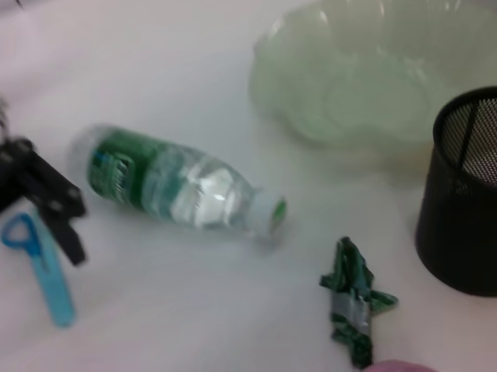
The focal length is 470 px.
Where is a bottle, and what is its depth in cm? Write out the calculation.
Position in the image: (179, 187)
Endpoints: (167, 220), (187, 147)
Apparent span = sqrt((187 - 167)**2 + (220 - 147)**2) = 76 px
True span ~ 5.7 cm
Depth = focal length * true span / apparent span = 470 * 5.7 / 76 = 35.2 cm
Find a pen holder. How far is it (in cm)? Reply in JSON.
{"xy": [466, 194], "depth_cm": 24.4}
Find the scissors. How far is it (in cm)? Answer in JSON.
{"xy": [43, 263], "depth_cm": 36.0}
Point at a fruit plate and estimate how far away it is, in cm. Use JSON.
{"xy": [366, 69], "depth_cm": 45.9}
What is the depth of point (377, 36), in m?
0.46
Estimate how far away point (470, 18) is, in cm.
40.9
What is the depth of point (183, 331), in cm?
31.3
